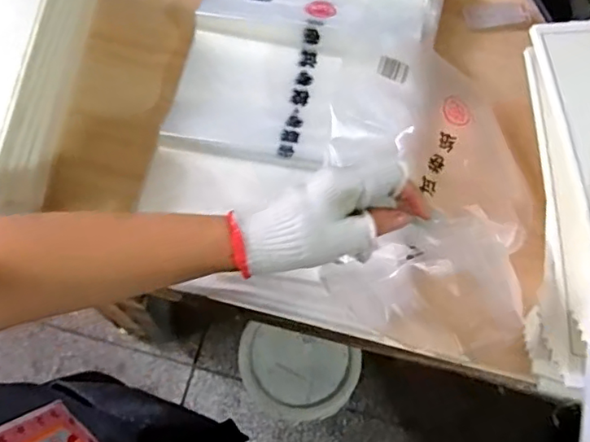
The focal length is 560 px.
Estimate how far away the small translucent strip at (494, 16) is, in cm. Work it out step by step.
Opposite edges: (464, 18), (532, 13)
Physical size ≈ 9.6 cm
Apparent size = √((532 - 464)² + (18 - 13)²) = 68 px
Depth = focal length · physical size / apparent size = 560 · 9.6 / 68 = 79.1 cm
